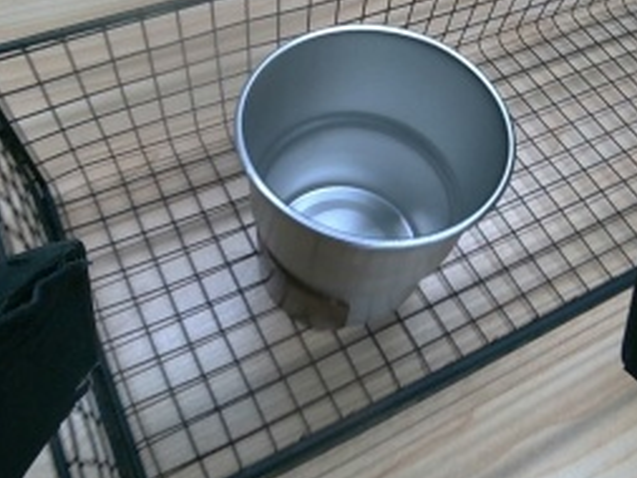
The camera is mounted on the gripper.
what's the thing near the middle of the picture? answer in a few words an empty metal cup
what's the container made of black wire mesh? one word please basket
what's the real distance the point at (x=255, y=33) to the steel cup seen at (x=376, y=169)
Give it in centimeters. ~11.6 cm.
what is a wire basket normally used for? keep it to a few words holding or storing things
